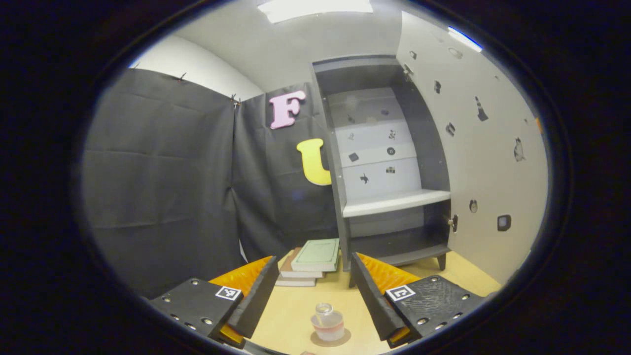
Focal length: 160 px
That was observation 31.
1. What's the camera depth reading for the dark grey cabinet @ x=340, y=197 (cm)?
46.4
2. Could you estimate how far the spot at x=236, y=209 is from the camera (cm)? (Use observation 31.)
102.7
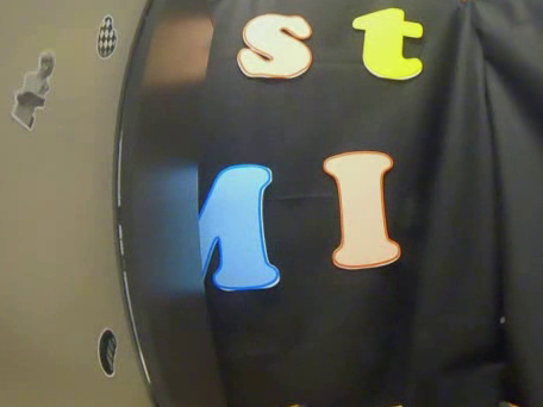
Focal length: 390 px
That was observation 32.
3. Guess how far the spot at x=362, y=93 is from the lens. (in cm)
86.8
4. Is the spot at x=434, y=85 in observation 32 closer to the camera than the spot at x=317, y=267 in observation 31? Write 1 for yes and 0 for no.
0
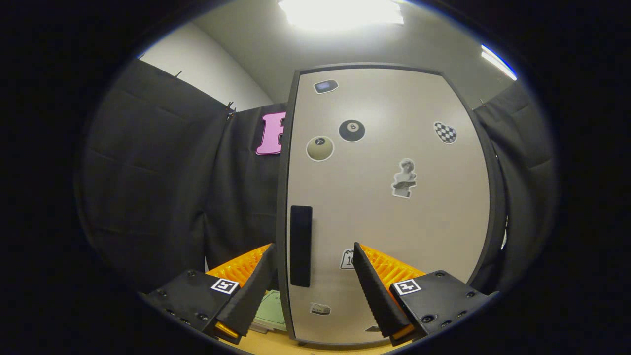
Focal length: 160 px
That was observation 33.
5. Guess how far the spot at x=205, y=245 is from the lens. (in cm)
69.1
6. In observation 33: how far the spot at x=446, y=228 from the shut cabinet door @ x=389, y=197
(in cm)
11.3
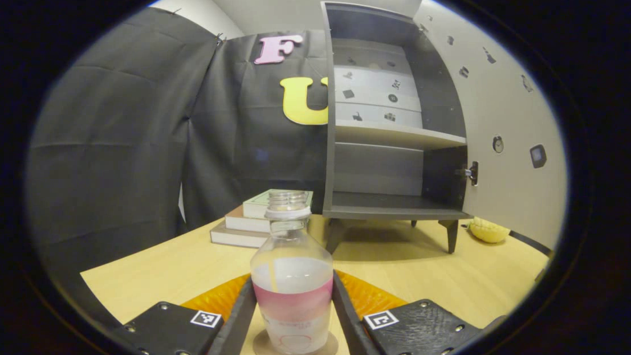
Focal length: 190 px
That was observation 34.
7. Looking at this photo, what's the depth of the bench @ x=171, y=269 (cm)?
25.0
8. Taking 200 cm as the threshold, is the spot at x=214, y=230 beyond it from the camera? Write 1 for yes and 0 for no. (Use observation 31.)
0
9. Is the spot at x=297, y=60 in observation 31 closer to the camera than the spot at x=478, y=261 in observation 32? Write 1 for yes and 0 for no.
0
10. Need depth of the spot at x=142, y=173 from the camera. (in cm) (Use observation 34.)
54.0
